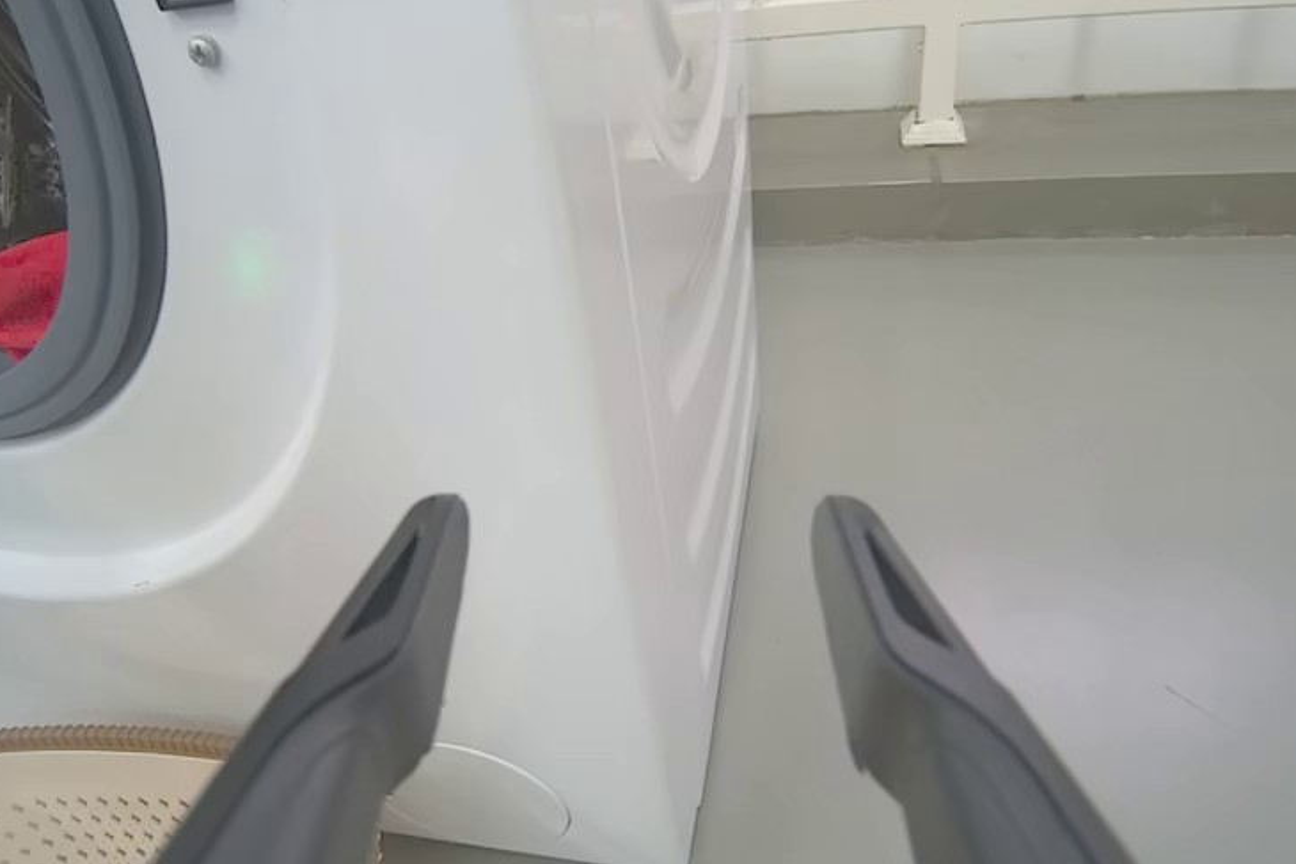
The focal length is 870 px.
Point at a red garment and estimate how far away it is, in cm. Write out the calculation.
Position in the image: (16, 277)
Edges: (16, 245), (16, 361)
Size in the image = 361 - 245 = 116 px
Physical size ≈ 4.8 cm
Depth = focal length × physical size / size in the image = 870 × 4.8 / 116 = 36.0 cm
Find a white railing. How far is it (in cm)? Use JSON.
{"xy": [947, 2], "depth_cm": 101.9}
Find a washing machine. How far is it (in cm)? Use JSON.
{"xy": [252, 11], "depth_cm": 23.2}
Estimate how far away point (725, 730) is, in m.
0.568
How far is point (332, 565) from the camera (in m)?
0.351
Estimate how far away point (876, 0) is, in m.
1.050
